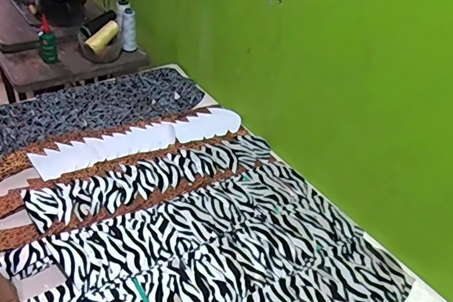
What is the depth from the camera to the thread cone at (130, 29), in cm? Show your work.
Edge pixels: (128, 7), (130, 52)
True span parallel to the image plane ~ 12.8 cm
Apparent span = sqrt((130 - 128)**2 + (52 - 7)**2) = 45 px
Focal length ~ 410 px
Distance = focal length * true span / apparent span = 410 * 12.8 / 45 = 116.6 cm
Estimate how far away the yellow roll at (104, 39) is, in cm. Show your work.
Edge pixels: (90, 48), (116, 22)
True span parallel to the image plane ~ 10.2 cm
Apparent span = sqrt((116 - 90)**2 + (48 - 22)**2) = 37 px
Distance = focal length * true span / apparent span = 410 * 10.2 / 37 = 113.0 cm
